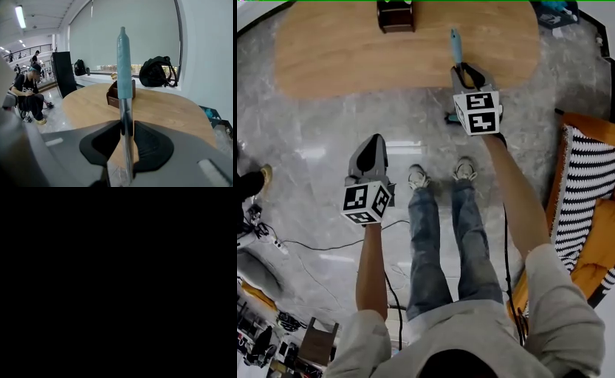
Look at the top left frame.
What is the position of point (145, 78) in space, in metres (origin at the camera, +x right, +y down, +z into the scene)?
(0.320, -0.170, 0.697)

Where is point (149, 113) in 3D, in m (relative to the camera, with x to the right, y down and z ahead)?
(0.148, 0.093, 0.282)

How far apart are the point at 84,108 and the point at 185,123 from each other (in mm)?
493

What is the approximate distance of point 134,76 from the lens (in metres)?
1.131

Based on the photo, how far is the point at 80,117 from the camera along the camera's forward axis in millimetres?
312

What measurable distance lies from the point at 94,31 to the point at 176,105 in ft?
6.238

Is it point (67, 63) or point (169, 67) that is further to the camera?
point (67, 63)

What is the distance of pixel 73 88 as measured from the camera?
1572 mm

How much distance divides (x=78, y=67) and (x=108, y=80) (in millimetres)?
1337

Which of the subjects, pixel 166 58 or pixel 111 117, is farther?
pixel 166 58

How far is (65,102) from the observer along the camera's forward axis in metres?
0.457

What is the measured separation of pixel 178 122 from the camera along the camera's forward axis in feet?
0.637

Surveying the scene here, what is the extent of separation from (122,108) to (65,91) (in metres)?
1.771

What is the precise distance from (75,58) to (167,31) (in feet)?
8.827

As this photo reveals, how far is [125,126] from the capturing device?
0.326 feet

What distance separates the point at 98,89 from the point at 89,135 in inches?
22.33

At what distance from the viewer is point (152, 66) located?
0.585 m

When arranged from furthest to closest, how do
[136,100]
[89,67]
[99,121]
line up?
[89,67] > [136,100] > [99,121]

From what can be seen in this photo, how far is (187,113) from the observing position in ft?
0.701

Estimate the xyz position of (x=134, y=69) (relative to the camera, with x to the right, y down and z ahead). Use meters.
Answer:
(0.323, -0.433, 1.152)

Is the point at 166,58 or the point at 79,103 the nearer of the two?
the point at 79,103

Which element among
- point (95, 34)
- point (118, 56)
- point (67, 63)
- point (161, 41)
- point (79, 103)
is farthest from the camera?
point (67, 63)

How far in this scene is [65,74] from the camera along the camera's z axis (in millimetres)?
1335
